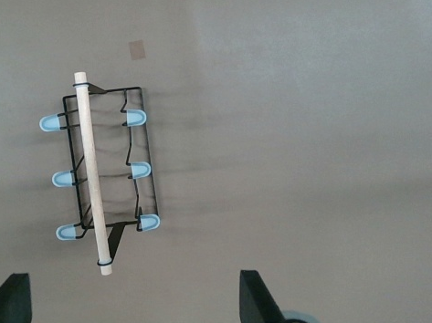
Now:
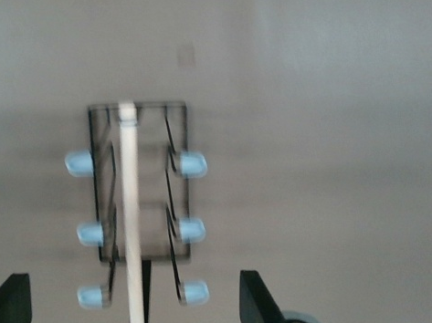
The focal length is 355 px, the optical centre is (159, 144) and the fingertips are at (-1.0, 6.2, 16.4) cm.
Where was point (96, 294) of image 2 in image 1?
[71, 229]
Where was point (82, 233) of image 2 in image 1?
[56, 180]
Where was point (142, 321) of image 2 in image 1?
[107, 246]
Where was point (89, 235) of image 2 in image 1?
[62, 180]
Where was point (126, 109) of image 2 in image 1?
[79, 74]
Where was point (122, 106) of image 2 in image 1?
[76, 73]
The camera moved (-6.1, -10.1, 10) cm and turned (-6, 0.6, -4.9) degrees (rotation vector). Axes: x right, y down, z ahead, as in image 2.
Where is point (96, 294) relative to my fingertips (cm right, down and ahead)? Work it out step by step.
Match in image 1: (71, 229)
Lens distortion: small
Without the rotation = (71, 229) rotated by (6, -0.6, 4.9) degrees = (63, 183)
Parallax in y = 183 − 294 = -111 px
Pixels from centre = 183 − 144 = 39 px
Depth = (focal length × move down − pixels from centre × move ahead) ÷ parallax = (355 × (-10.1) − 39 × 10) ÷ (-111) = (-3585.5 − 390) ÷ (-111) = -3975.5 ÷ (-111) = 35.8 cm
Right of the camera = (x − centre x) × depth ÷ focal length = (96 − 159) × 35.8 ÷ 355 = -6.4 cm
Down from the camera = (y − centre y) × depth ÷ focal length = (294 − 144) × 35.8 ÷ 355 = 15.1 cm
Offset = (right, down, depth) − fingertips = (-6.4, 15.1, 35.8) − (-1.0, 6.2, 16.4) = (-5.4, 8.9, 19.4) cm
Between the fingers? no
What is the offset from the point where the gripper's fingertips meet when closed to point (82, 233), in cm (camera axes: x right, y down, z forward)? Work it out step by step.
Match in image 1: (56, 180)
Lens distortion: small
Without the rotation = (56, 180) rotated by (6, -0.6, 4.9) degrees = (51, 134)
Parallax in y = 134 − 233 = -99 px
Pixels from centre = 134 − 144 = -10 px
Depth = (focal length × move down − pixels from centre × move ahead) ÷ parallax = (355 × (-10.1) − (-10) × 10) ÷ (-99) = (-3585.5 − (-100)) ÷ (-99) = -3485.5 ÷ (-99) = 35.2 cm
Right of the camera = (x − centre x) × depth ÷ focal length = (82 − 159) × 35.2 ÷ 355 = -7.6 cm
Down from the camera = (y − centre y) × depth ÷ focal length = (233 − 144) × 35.2 ÷ 355 = 8.8 cm
Offset = (right, down, depth) − fingertips = (-7.6, 8.8, 35.2) − (-1.0, 6.2, 16.4) = (-6.6, 2.6, 18.8) cm
Between the fingers? no
